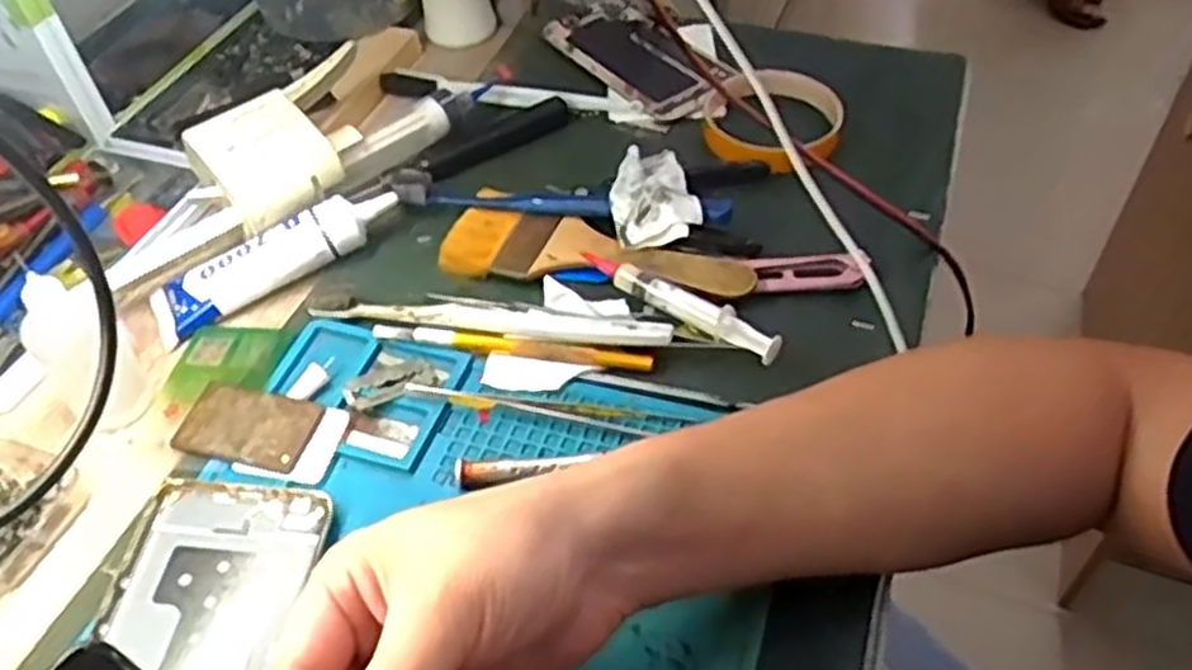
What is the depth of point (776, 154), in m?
0.53
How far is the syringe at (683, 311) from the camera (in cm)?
45.1
